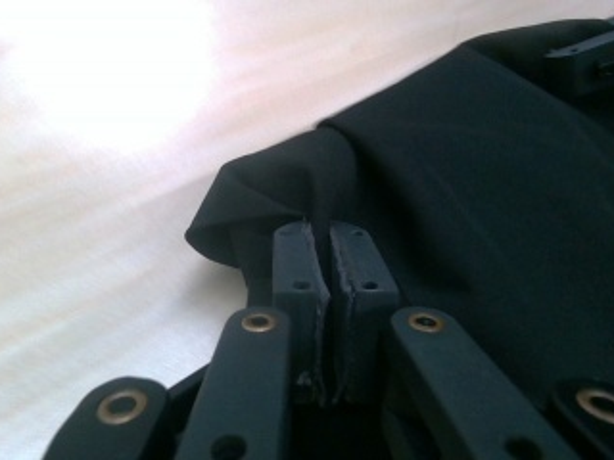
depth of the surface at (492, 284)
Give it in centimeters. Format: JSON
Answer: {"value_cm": 15.6}
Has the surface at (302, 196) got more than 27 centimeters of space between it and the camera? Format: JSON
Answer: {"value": false}
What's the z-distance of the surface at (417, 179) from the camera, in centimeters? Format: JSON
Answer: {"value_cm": 17.5}
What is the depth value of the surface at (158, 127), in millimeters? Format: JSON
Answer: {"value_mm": 165}
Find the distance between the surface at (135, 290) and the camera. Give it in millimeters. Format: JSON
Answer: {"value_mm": 127}
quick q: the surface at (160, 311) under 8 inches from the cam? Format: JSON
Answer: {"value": true}
